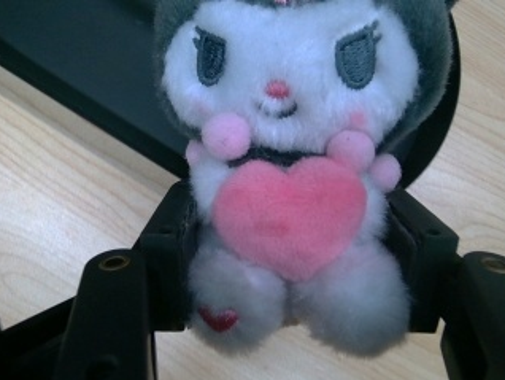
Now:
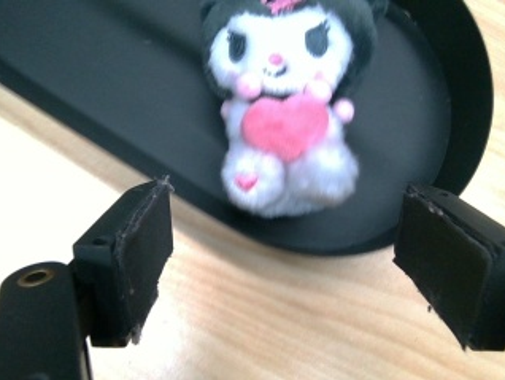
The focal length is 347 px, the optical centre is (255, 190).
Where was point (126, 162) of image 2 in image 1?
[121, 139]
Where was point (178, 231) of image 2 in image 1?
hidden
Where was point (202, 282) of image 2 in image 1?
hidden
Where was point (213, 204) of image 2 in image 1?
hidden
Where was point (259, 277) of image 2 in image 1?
hidden
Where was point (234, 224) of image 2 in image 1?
hidden
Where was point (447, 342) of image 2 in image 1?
hidden
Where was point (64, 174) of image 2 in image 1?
[65, 149]
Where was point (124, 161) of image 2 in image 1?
[120, 137]
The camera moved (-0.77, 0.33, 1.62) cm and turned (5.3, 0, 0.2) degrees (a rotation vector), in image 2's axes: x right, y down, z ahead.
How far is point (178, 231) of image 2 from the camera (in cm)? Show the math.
In image 1: hidden, so can't triangulate
Depth by eye ≈ 16.7 cm
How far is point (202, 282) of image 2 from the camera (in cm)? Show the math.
In image 1: hidden, so can't triangulate
Depth by eye ≈ 16.5 cm
